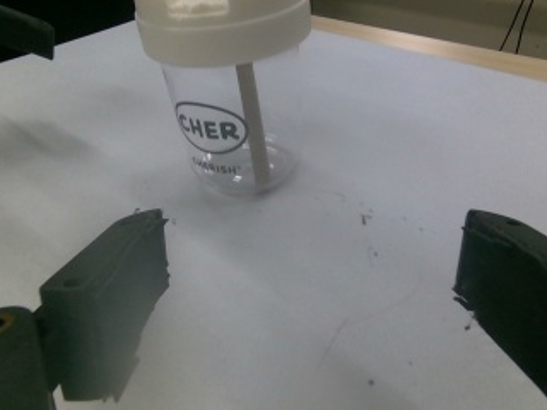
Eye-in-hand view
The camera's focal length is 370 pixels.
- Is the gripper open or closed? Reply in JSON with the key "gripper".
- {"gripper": "open"}
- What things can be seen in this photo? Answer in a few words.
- Clear lidded cup with a straw, white tabletop, dark gripper fingers, thin dark cables
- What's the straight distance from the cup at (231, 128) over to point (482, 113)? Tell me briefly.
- Roughly 198 mm in a straight line.
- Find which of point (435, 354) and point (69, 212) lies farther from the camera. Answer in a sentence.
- Point (69, 212) is the more distant one.
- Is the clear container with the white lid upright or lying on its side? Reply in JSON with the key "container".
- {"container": "upright"}
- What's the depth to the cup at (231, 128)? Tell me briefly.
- 185 mm from the camera.
